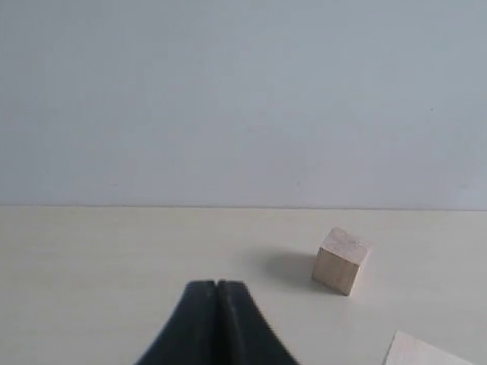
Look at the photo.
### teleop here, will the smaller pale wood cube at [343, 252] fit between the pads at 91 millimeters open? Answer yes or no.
yes

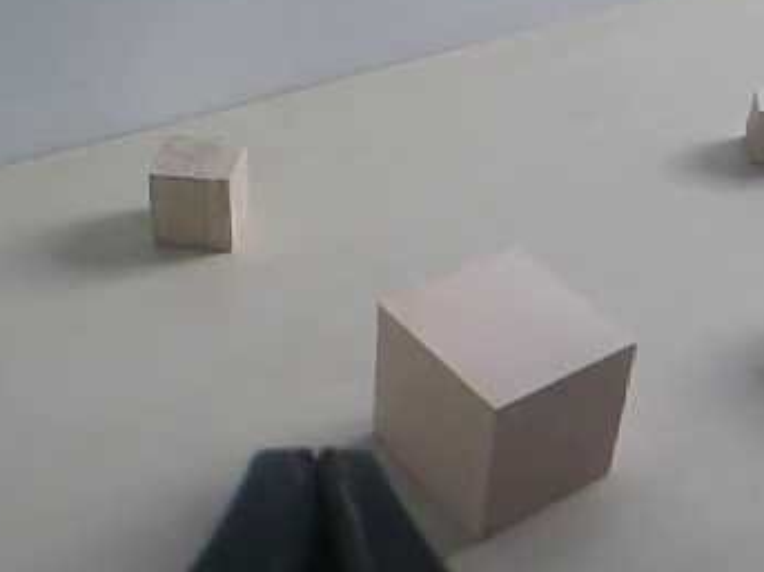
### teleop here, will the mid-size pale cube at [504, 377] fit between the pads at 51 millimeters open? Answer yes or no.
no

